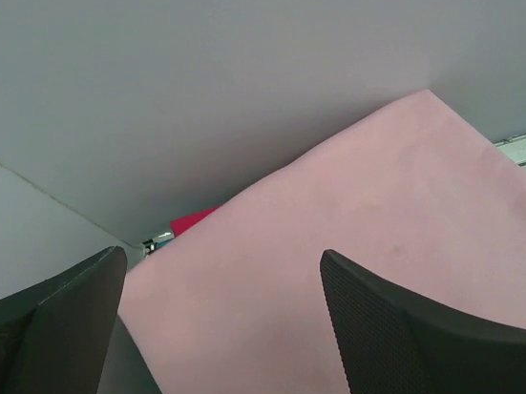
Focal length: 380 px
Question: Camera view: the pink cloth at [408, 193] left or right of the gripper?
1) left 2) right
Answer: 2

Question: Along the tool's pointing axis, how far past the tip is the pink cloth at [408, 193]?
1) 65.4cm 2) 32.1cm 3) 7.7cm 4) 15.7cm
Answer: 3

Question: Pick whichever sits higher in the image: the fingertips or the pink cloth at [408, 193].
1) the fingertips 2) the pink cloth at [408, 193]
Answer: 2

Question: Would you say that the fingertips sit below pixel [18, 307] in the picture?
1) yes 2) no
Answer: 2

